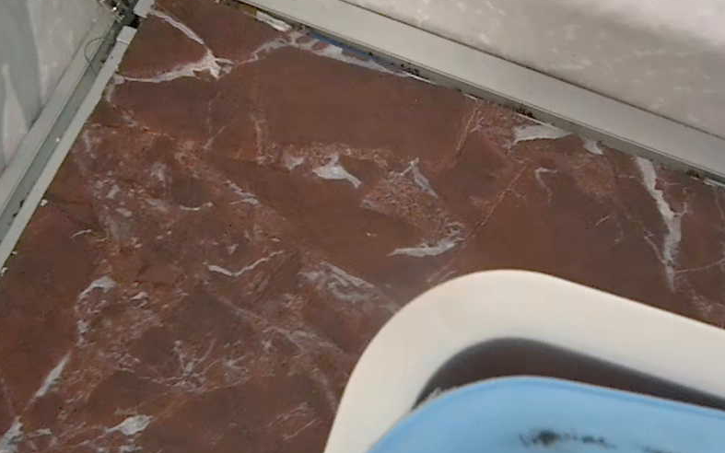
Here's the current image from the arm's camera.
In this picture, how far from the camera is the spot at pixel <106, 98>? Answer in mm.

338 mm

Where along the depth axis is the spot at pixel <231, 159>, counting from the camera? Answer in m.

0.325 m

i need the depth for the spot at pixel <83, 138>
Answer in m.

0.333 m

